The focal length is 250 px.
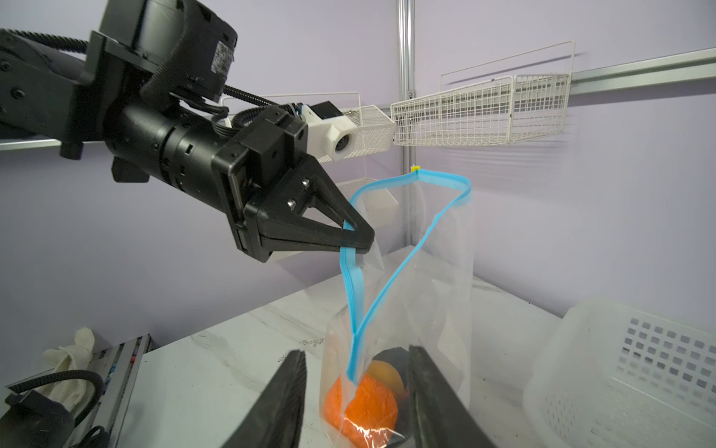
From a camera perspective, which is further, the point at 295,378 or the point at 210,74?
the point at 210,74

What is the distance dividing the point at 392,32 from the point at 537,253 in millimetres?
613

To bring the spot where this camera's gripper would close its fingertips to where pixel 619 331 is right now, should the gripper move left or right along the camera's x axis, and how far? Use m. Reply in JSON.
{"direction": "right", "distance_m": 0.370}

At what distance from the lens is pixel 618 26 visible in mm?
349

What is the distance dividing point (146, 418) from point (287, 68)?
2.088 feet

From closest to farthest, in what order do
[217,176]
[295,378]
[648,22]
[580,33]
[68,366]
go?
[295,378], [217,176], [648,22], [580,33], [68,366]

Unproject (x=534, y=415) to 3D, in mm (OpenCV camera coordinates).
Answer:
(170, 174, 235)

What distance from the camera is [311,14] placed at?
1.828 ft

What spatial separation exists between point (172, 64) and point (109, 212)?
1.543 feet

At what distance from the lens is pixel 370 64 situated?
65.1 cm

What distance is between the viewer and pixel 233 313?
626mm

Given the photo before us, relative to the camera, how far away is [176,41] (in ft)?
0.529

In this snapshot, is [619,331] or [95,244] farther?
[95,244]

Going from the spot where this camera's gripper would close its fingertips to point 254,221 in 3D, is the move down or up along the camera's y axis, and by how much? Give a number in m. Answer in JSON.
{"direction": "up", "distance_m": 0.048}

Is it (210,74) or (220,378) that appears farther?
(220,378)

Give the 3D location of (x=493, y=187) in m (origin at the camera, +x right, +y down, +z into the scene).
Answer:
(0.317, -0.061, 0.571)

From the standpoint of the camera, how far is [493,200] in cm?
57.7

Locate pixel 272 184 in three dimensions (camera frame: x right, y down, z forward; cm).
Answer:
(-5.6, -2.1, 17.3)

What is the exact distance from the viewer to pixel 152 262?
1.716ft

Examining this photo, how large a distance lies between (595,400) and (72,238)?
86.4cm

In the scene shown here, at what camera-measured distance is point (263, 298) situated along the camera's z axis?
0.655 metres

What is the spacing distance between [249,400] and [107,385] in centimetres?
27.9

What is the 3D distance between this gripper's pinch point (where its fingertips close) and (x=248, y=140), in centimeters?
12.7

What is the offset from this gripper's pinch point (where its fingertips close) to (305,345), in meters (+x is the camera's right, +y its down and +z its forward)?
(-0.092, 0.179, 0.384)

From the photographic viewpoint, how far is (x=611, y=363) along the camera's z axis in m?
0.356

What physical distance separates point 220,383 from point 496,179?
65.3 cm

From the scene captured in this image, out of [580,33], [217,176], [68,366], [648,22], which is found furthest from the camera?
[68,366]
